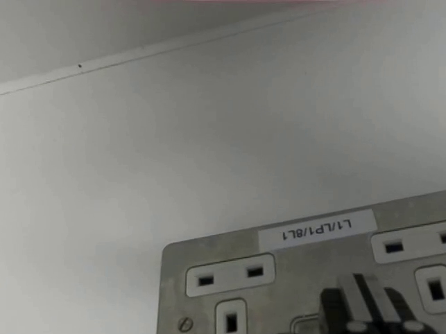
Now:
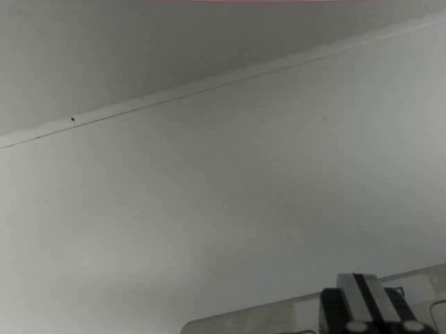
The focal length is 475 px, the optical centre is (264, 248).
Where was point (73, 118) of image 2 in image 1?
[80, 65]
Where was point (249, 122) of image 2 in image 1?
[237, 74]
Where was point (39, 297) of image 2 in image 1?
[45, 221]
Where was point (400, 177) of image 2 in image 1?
[363, 127]
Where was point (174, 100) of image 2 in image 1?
[172, 51]
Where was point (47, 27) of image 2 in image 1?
out of view
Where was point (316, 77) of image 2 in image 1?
[302, 33]
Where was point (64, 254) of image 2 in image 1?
[68, 186]
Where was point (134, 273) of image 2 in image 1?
[127, 203]
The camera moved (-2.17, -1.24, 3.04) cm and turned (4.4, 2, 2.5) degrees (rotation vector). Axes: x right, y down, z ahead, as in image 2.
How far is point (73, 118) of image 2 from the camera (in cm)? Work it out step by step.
Match in image 1: (80, 65)
Lens distortion: small
Corrected for the turn = (80, 65) rotated by (-4.4, -2, -2.5) degrees = (59, 112)
Shift in x = 59 - 73 = -14 px
Pixels from centre = 59 - 264 = -205 px
Depth = (focal length * move right - pixels from centre * move ahead) / shift = (475 * (-2.17) - (-205) * 3.04) / (-14) = (-1030.75 - (-623.2)) / (-14) = -407.55 / (-14) = 29.1 cm
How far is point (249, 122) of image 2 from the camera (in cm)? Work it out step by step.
Match in image 1: (237, 74)
Lens distortion: small
Corrected for the turn = (237, 74) rotated by (-4.4, -2, -2.5) degrees = (215, 116)
Shift in x = 215 - 249 = -34 px
Pixels from centre = 215 - 264 = -49 px
Depth = (focal length * move right - pixels from centre * move ahead) / shift = (475 * (-2.17) - (-49) * 3.04) / (-34) = (-1030.75 - (-148.96)) / (-34) = -881.79 / (-34) = 25.9 cm
